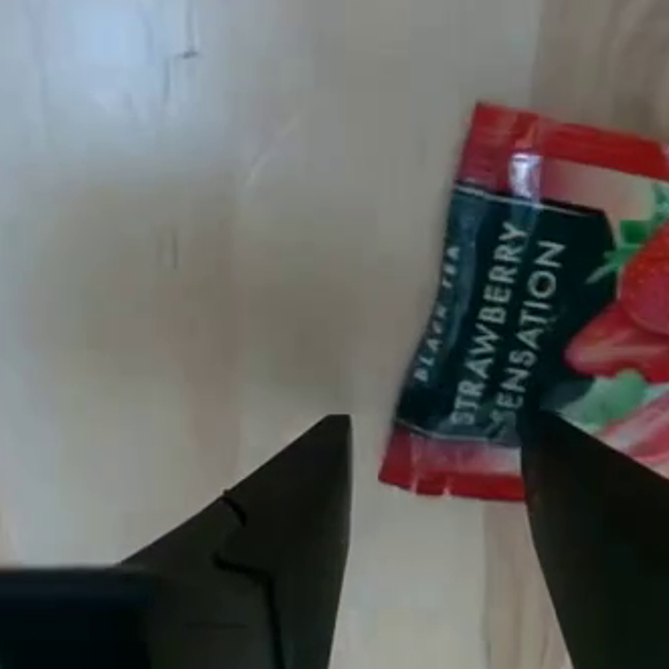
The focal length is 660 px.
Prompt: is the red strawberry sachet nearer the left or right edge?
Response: right

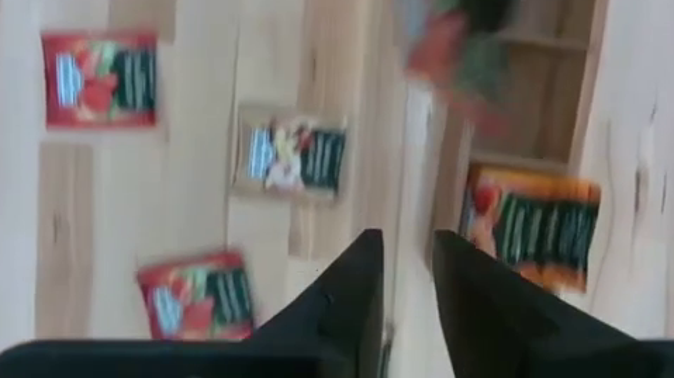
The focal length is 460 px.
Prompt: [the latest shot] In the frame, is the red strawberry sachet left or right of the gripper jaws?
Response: left

